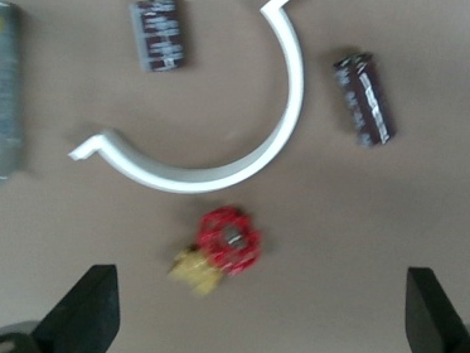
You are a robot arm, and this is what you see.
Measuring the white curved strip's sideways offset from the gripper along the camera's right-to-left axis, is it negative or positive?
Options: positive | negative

positive

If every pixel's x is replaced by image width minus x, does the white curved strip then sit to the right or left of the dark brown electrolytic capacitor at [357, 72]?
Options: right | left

right

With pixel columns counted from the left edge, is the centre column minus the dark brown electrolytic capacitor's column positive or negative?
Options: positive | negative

negative

